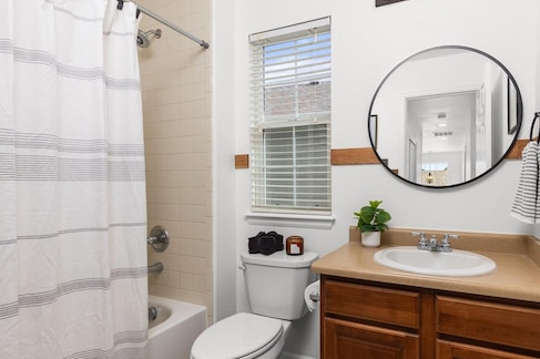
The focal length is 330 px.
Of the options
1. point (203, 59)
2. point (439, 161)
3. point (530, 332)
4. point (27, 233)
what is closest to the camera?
point (530, 332)

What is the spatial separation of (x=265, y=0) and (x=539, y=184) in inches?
72.9

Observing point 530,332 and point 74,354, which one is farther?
point 74,354

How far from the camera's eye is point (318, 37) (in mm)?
2008

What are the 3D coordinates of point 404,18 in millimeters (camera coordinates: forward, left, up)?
(1706, -713, 849)

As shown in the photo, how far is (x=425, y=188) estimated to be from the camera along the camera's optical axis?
1639mm

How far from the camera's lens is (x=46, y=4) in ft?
4.48

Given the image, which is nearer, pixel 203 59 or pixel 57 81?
pixel 57 81

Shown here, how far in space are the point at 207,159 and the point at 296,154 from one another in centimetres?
55

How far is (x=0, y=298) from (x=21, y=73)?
0.78m

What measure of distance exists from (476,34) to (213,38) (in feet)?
4.79

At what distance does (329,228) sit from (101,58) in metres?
1.40

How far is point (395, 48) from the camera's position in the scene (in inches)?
68.1

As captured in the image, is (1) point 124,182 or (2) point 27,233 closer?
(2) point 27,233

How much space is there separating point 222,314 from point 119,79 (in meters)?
1.44

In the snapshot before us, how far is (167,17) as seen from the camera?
228cm

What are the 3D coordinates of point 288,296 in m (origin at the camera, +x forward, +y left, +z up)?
(1.74, -0.11, -0.63)

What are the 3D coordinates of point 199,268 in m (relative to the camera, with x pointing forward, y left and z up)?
(2.08, 0.43, -0.56)

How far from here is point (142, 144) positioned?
1700 millimetres

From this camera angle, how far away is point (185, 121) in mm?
2162

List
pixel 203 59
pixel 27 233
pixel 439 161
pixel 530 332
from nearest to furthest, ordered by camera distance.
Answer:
pixel 530 332 < pixel 27 233 < pixel 439 161 < pixel 203 59

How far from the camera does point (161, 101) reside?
2272mm

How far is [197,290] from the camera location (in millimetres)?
2090
